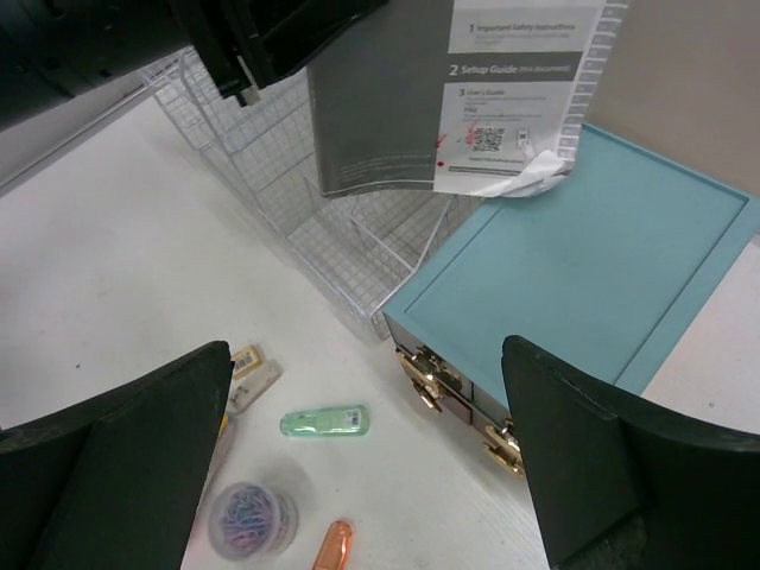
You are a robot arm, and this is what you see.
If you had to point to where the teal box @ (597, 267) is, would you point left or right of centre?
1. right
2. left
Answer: 1
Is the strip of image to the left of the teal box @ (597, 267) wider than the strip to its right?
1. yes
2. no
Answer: 1
